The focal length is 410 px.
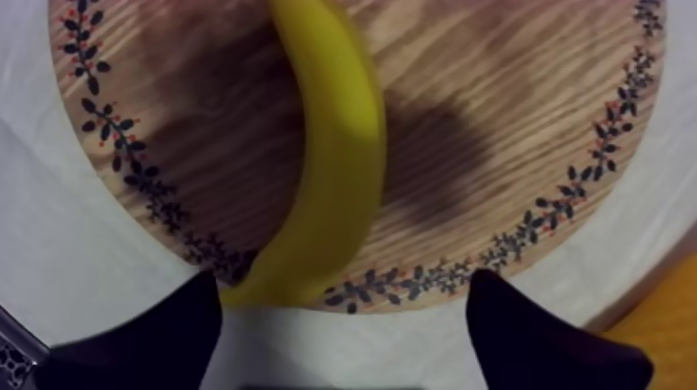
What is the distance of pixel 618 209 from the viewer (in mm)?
208

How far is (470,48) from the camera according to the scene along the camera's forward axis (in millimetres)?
163

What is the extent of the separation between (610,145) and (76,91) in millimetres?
260

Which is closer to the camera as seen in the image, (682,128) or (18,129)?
(18,129)

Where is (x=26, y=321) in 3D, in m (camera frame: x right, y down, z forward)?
(-0.232, 0.086, 0.200)

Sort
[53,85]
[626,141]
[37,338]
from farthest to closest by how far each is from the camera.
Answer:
[37,338] → [626,141] → [53,85]

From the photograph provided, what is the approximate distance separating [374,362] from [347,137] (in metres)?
0.15

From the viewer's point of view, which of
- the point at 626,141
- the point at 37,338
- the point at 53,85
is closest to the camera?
the point at 53,85

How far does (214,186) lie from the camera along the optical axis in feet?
0.56

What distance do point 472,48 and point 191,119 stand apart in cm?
12.6

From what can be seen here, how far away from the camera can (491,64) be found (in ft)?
0.55

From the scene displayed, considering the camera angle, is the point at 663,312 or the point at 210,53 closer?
the point at 210,53

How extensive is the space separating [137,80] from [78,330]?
0.564 feet

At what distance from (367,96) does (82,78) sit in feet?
0.42

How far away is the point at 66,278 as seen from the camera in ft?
0.62

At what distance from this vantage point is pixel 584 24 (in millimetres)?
158

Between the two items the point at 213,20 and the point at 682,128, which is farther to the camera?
the point at 682,128

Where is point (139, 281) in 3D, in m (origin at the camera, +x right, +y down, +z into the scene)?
(-0.121, 0.046, 0.194)

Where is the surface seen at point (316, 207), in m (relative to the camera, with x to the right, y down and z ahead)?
(-0.016, 0.004, 0.150)

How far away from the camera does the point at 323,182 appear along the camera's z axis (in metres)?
0.15

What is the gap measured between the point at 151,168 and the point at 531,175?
0.18 metres

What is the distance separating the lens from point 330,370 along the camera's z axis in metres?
0.23

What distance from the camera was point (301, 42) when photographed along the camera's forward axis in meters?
0.13
